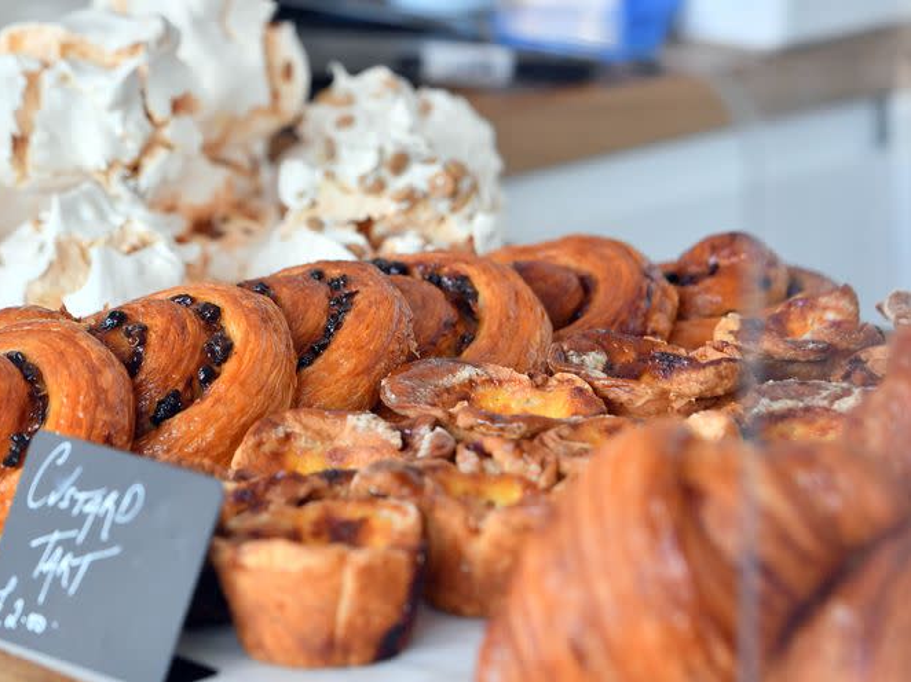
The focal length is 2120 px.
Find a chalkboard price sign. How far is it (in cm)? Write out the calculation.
Pixel: (101, 558)
Edges: (68, 660), (134, 457)
Span in the image = sqrt((134 - 68)**2 + (660 - 457)**2) = 213 px
Physical span ~ 6.4 cm
Depth = focal length * physical span / span in the image = 2120 * 6.4 / 213 = 63.7 cm
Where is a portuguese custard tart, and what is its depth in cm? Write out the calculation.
Pixel: (489, 396)
Edges: (381, 388), (604, 407)
Span in the image = sqrt((604 - 381)**2 + (407 - 388)**2) = 224 px
Physical span ~ 7.7 cm
Depth = focal length * physical span / span in the image = 2120 * 7.7 / 224 = 72.9 cm
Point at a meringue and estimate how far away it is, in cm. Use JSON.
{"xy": [73, 103], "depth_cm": 93.1}
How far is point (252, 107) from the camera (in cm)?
101.9
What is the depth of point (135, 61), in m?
0.932
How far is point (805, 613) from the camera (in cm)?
54.0
